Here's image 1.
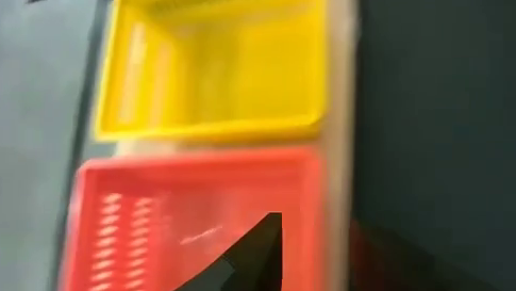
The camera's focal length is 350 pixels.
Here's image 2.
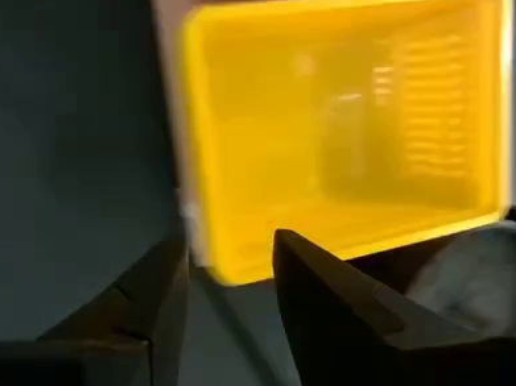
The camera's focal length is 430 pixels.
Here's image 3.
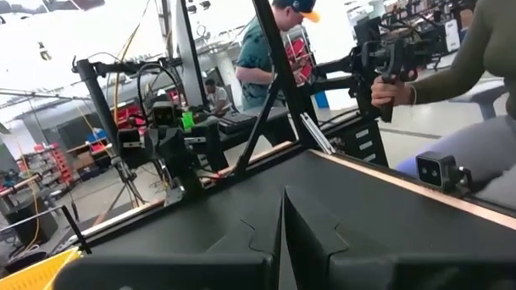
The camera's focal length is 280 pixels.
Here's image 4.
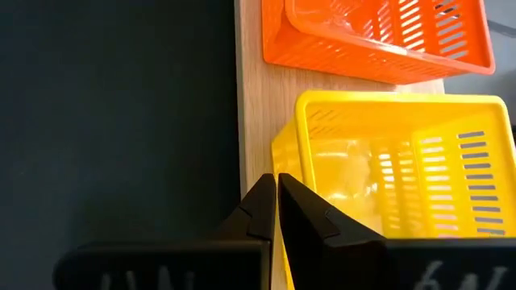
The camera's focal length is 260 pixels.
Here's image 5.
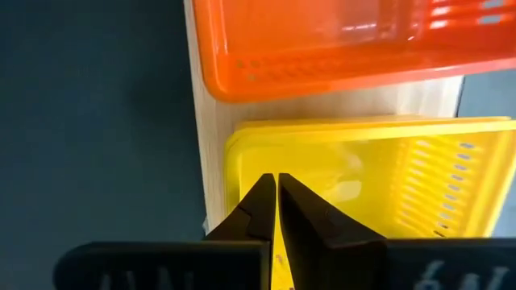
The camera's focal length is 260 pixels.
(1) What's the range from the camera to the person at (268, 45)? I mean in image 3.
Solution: The person at (268, 45) appears at a camera distance of 0.728 metres.
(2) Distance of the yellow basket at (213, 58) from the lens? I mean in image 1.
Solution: The z-distance from the camera to the yellow basket at (213, 58) is 0.301 metres.
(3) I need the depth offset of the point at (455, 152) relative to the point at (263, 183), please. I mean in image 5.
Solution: From the camera, the point at (455, 152) is more distant than the point at (263, 183) by 0.071 metres.
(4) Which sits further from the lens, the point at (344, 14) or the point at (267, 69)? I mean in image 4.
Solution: Of the point at (267, 69) and the point at (344, 14), the one with the larger depth is the point at (344, 14).
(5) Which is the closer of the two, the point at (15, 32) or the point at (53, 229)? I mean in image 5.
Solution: Comparing how far the point at (15, 32) and the point at (53, 229) are from the camera, the nearer is the point at (15, 32).
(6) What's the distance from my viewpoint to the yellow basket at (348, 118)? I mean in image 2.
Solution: The yellow basket at (348, 118) sits 0.315 metres from the camera.
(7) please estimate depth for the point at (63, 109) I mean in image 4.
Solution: In camera coordinates, the point at (63, 109) has a depth of 0.160 metres.
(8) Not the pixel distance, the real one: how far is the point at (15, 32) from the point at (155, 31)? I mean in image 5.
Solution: The straight-line distance between the point at (15, 32) and the point at (155, 31) is 0.078 metres.
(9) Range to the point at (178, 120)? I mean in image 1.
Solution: Looking through the camera, the point at (178, 120) is about 0.301 metres away.
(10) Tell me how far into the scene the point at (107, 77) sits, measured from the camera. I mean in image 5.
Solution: The point at (107, 77) appears at a camera distance of 0.172 metres.
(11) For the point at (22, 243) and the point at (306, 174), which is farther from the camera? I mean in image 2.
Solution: Given the point at (22, 243) and the point at (306, 174), the farther one from the lens is the point at (306, 174).
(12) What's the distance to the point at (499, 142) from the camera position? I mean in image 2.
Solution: The point at (499, 142) has a depth from the camera of 0.271 metres.
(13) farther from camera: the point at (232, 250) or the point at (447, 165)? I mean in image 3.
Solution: Between the point at (447, 165) and the point at (232, 250), the one that lies farther from the camera is the point at (447, 165).
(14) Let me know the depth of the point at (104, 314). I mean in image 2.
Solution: From where the picture was taken, the point at (104, 314) is about 0.063 metres away.
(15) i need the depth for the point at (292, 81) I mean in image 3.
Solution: The camera depth at the point at (292, 81) is 0.749 metres.
